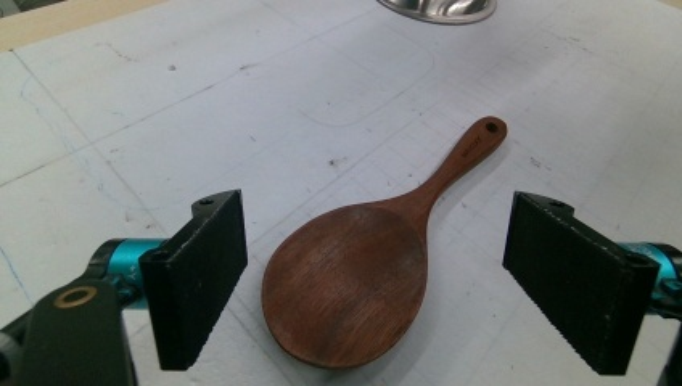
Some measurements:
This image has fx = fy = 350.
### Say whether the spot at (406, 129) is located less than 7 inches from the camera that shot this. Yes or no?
No

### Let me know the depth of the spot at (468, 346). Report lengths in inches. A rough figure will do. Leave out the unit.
7

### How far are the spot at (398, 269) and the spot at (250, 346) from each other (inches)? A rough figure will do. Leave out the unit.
3

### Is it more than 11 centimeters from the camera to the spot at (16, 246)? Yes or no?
Yes

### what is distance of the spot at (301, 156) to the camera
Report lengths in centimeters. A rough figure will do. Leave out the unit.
23

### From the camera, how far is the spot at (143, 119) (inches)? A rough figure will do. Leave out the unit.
9

